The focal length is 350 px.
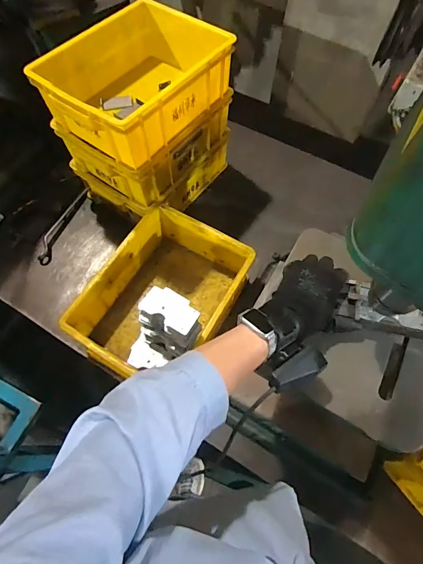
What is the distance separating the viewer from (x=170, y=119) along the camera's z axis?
2.155 feet

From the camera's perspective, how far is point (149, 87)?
755 mm

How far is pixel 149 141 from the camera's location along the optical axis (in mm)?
641

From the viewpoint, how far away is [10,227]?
90.8 centimetres

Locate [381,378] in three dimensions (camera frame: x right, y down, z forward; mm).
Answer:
(228, 126, 483)

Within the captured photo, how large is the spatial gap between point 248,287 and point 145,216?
11.40 inches

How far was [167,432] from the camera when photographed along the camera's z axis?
320mm

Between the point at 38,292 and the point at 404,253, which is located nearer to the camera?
the point at 404,253

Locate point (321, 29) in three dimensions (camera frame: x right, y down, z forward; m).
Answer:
(0.305, -0.702, 0.903)

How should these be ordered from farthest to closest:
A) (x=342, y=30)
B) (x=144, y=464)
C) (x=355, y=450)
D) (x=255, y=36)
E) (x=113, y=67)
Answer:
1. (x=255, y=36)
2. (x=342, y=30)
3. (x=113, y=67)
4. (x=355, y=450)
5. (x=144, y=464)

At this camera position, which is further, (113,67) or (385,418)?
(113,67)

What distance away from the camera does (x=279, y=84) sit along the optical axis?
44.28 inches

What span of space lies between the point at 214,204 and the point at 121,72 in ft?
1.258

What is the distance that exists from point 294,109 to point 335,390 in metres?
1.028

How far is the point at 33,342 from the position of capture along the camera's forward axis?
151.9 cm

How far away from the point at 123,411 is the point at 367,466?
507 mm

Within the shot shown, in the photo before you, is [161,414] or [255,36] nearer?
[161,414]

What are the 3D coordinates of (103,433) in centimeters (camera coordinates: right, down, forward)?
(-8.9, 12.4, 31.0)

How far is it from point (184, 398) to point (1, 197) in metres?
0.850

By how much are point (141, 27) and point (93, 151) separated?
0.319 meters

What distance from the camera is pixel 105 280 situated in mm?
739

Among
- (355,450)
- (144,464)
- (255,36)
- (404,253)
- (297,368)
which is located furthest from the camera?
(255,36)

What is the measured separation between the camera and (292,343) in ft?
1.420
